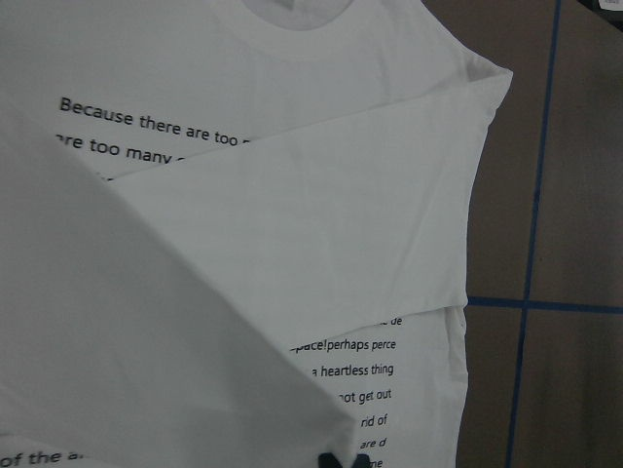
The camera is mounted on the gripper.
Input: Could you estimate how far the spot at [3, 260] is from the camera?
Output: About 24.5 cm.
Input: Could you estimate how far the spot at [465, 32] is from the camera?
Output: About 48.9 cm.
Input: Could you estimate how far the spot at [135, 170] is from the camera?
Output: About 31.7 cm.
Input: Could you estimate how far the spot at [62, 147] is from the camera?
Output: About 27.0 cm.
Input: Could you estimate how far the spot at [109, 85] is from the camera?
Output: About 30.7 cm.
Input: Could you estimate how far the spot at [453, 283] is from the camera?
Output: About 47.0 cm.
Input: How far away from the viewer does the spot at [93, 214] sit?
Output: About 25.9 cm.
